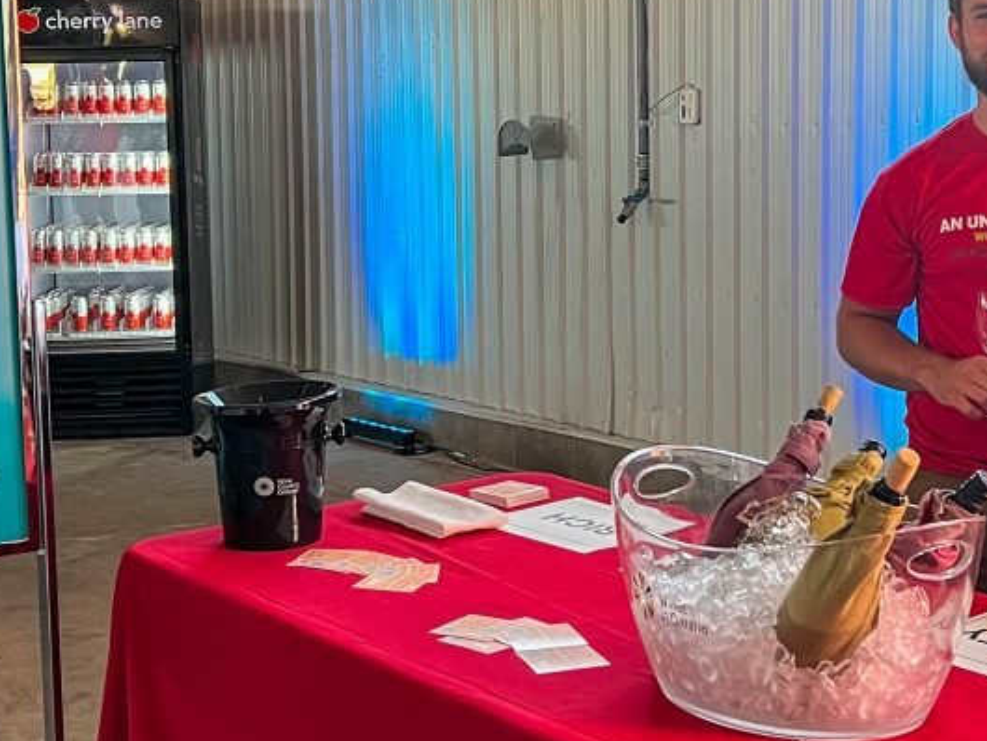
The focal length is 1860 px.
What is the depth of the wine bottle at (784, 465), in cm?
222.1
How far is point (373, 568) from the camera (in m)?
2.682
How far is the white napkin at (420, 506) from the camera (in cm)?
296.7
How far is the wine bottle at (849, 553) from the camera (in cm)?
183.9
